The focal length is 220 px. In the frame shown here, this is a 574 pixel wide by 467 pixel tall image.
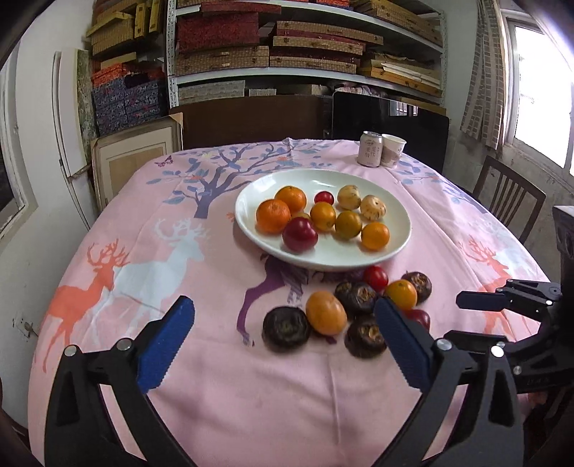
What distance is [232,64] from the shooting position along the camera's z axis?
0.909 m

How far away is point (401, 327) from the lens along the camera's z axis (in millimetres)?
80

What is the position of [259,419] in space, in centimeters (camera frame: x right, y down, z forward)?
(-1.8, 13.9, 12.5)

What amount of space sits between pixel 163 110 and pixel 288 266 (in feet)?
4.385

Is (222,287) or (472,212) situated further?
(472,212)

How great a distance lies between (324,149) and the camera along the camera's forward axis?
2.045 feet

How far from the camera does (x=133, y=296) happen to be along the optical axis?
20.4 cm

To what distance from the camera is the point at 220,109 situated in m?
1.052

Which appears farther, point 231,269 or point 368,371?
point 231,269

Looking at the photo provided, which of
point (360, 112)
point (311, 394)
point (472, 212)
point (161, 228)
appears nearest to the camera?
point (311, 394)

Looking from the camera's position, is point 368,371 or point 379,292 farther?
point 379,292

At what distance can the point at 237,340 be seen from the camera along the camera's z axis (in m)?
0.182

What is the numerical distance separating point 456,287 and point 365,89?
1404mm

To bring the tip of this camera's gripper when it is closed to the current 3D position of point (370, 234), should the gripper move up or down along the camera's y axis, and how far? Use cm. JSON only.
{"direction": "up", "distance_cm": 3.8}

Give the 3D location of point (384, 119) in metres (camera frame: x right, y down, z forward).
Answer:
(0.619, -0.721, 1.117)

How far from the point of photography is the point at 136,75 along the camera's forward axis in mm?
925

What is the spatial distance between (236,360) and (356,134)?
51.44 inches

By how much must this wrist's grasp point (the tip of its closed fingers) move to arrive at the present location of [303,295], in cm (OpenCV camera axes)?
(2.1, 2.7, 9.7)

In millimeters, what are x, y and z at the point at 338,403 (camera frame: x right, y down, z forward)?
(43, 132, 135)

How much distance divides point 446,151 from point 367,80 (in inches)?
33.55

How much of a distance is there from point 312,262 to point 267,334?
0.082 metres

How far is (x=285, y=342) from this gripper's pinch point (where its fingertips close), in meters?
0.065

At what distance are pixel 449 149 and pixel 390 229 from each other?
164.6 centimetres

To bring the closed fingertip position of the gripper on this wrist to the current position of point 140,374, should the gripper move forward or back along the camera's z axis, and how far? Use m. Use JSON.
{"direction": "back", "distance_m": 0.078}

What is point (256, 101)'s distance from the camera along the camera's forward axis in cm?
106.4

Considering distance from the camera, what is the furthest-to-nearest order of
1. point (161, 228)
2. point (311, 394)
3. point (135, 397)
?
point (161, 228) → point (311, 394) → point (135, 397)

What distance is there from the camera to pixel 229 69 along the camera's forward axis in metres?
0.934
